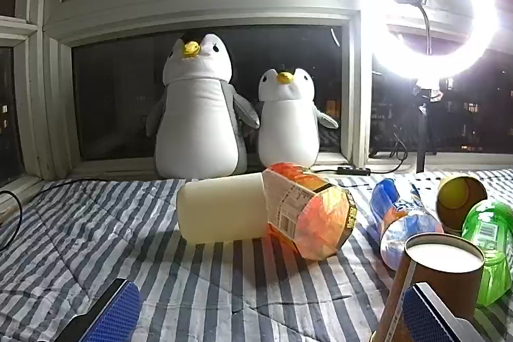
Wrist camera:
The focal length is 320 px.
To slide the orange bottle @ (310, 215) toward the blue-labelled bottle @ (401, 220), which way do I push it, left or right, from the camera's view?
Right.
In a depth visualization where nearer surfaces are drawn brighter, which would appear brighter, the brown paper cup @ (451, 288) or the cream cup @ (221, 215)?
The brown paper cup.
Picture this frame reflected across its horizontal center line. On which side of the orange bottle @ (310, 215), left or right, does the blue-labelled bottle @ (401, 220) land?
Right.
